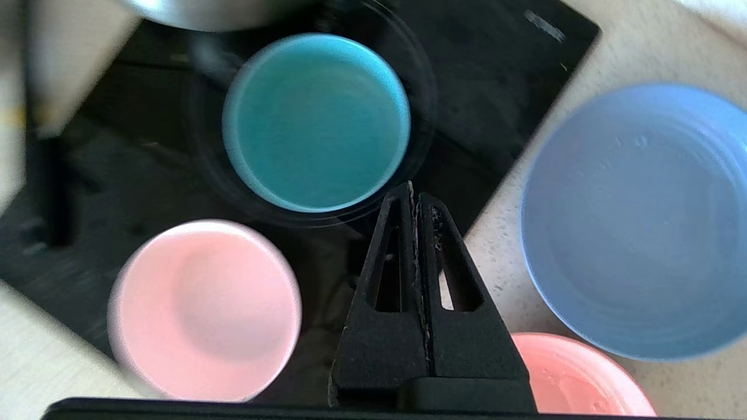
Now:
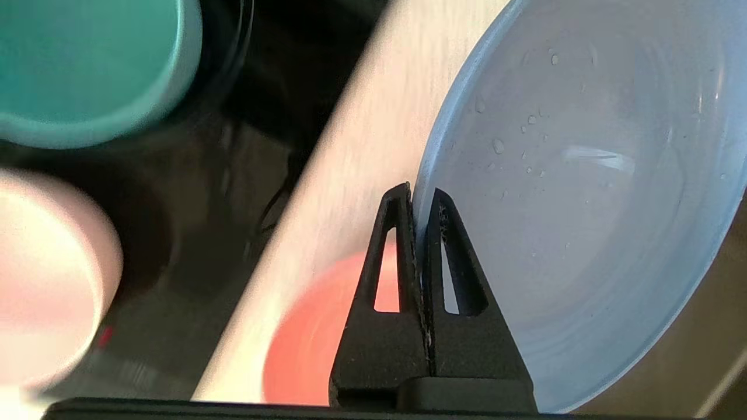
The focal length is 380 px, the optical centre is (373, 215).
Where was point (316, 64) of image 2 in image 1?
[474, 169]
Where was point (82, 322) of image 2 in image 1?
[266, 352]
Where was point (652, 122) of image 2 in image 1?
out of view
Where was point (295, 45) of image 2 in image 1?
[460, 155]
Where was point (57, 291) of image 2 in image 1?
[253, 322]
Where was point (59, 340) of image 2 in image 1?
[247, 364]
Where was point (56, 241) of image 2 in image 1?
[264, 282]
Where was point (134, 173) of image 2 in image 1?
[324, 238]
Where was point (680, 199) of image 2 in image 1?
out of view
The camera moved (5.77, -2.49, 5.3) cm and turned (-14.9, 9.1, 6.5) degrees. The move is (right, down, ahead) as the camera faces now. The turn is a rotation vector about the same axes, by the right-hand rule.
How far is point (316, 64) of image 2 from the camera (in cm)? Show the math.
Same point in image 1: (474, 169)
Lens distortion: small
Corrected for the turn = (474, 169) rotated by (14.9, -9.1, -6.5) degrees = (404, 57)
Parallax in x = 404 − 316 = 88 px
Pixels from centre = 404 − 373 = 31 px
Depth = (focal length × move right − pixels from centre × move ahead) ÷ parallax = (380 × 5.77 − 31 × 5.3) ÷ 88 = (2192.6 − 164.3) ÷ 88 = 2028.3 ÷ 88 = 23.0 cm
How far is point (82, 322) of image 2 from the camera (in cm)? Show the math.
Same point in image 1: (266, 352)
Lens distortion: small
Corrected for the turn = (266, 352) rotated by (14.9, -9.1, -6.5) degrees = (217, 266)
Parallax in x = 217 − 82 = 135 px
Pixels from centre = 217 − 373 = -156 px
Depth = (focal length × move right − pixels from centre × move ahead) ÷ parallax = (380 × 5.77 − (-156) × 5.3) ÷ 135 = (2192.6 − (-826.8)) ÷ 135 = 3019.4 ÷ 135 = 22.4 cm
